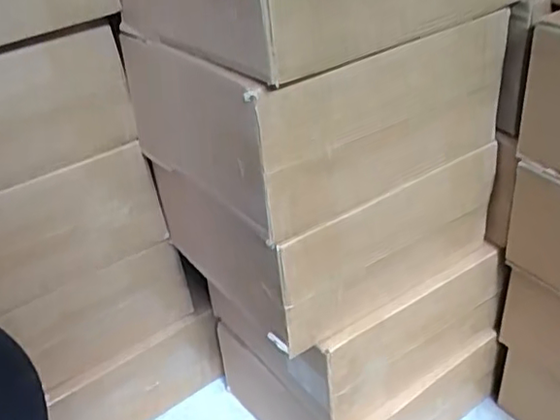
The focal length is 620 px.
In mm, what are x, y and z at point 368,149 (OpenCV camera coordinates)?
(69, -47, 487)

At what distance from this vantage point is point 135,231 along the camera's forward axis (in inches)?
27.00

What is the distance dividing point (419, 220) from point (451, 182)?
0.048m

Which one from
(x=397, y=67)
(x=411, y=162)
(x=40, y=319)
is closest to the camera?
(x=397, y=67)

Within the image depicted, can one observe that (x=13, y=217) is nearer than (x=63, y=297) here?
Yes

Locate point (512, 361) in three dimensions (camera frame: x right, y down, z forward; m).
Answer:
(0.277, 0.180, 0.736)

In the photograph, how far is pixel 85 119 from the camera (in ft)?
1.866

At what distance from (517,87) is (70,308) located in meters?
0.511

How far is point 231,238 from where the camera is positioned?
573 mm

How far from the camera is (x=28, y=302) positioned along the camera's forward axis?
64.7 cm

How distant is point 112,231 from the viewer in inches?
26.35

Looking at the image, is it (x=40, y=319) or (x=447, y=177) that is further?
(x=40, y=319)

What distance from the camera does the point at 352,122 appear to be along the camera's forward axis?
0.467m

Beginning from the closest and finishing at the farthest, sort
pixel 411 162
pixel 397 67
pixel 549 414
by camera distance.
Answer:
pixel 397 67
pixel 411 162
pixel 549 414

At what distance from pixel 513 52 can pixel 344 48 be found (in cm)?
20.4

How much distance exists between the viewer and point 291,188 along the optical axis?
0.464 m

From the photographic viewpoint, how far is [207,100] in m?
0.477

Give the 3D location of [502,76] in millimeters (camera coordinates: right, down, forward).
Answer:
(203, -122, 564)

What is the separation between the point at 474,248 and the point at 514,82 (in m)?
0.179

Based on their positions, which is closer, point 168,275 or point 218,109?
point 218,109

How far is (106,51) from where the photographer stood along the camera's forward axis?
1.875 ft

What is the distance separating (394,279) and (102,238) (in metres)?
0.311

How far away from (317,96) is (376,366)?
30.8cm
